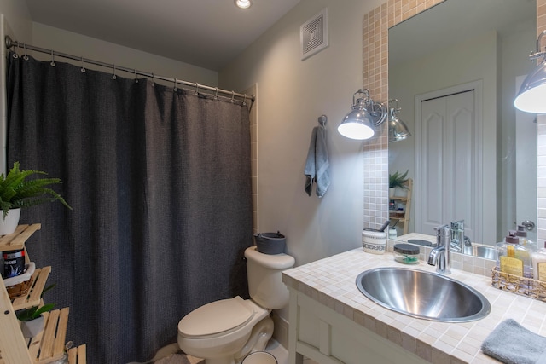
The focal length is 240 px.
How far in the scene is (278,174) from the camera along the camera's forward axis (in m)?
1.78

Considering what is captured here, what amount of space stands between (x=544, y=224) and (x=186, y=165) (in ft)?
5.75

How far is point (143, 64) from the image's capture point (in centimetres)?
211

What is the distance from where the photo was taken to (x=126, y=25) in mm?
1727

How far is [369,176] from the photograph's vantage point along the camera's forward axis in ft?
3.91

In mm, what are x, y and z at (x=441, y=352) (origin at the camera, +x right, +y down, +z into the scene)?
(355, 359, 503)

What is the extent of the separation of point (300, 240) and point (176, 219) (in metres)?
0.88

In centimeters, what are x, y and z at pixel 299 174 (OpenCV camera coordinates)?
(18, -5, 159)

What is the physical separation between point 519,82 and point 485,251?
1.95 ft

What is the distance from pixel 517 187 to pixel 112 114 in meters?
2.00

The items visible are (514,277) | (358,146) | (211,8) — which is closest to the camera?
(514,277)

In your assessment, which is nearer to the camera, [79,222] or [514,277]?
[514,277]

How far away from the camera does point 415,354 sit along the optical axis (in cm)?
54

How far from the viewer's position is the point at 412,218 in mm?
1100

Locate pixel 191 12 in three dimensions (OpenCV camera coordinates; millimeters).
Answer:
(-544, -1133, 1597)

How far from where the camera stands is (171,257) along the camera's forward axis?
166 centimetres

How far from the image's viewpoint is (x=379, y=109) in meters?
1.13

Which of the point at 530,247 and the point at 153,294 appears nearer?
the point at 530,247

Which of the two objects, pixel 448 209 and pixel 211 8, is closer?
pixel 448 209

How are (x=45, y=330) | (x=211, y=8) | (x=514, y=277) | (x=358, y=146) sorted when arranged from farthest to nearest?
1. (x=211, y=8)
2. (x=358, y=146)
3. (x=45, y=330)
4. (x=514, y=277)

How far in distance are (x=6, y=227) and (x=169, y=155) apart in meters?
0.97

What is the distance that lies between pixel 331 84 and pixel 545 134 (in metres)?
0.90

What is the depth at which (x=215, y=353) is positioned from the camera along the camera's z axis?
52.9 inches
